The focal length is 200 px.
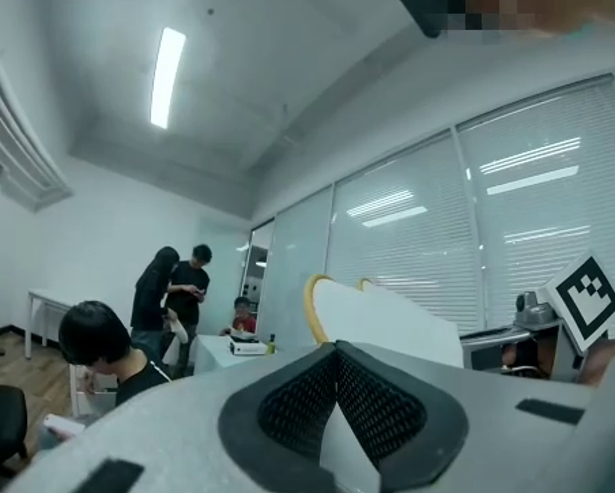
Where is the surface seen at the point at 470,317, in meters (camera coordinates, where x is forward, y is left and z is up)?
(0.719, -0.704, -0.321)

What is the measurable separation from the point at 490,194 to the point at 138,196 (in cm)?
360.8

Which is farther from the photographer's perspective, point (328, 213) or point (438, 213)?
point (328, 213)

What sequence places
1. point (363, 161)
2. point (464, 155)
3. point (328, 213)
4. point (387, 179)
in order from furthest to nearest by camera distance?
point (328, 213) > point (363, 161) > point (387, 179) > point (464, 155)

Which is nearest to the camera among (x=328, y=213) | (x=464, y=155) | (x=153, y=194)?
(x=464, y=155)

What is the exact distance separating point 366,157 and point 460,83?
895 mm

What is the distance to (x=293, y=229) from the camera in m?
2.155

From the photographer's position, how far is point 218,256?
9.622ft

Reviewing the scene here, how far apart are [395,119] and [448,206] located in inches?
36.37

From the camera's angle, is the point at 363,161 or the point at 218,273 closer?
the point at 363,161

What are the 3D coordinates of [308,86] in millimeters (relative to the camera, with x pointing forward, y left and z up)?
(1866, 25, 1708)

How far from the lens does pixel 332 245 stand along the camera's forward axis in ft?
5.220

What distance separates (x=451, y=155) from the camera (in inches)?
38.05

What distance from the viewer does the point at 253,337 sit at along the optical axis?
1.640 metres

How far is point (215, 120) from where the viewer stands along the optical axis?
8.032ft

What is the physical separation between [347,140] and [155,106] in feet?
6.281

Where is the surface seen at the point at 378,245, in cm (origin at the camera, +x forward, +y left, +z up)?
(123.7, -44.6, 0.3)

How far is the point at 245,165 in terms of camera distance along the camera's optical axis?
3167mm

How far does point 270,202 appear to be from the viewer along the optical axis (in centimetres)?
289.6

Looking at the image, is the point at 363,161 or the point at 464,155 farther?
the point at 363,161

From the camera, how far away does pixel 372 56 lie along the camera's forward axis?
5.008 feet

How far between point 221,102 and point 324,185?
1755 mm

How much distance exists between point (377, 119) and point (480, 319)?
167.6 cm
